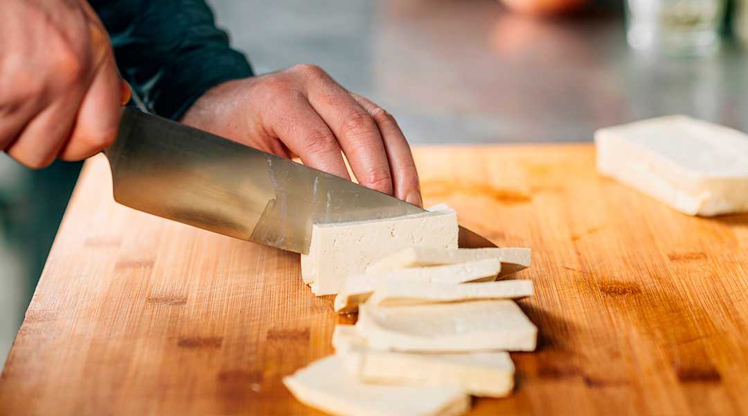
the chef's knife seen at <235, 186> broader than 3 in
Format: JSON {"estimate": false}
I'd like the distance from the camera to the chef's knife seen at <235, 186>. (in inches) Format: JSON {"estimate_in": 17.2}
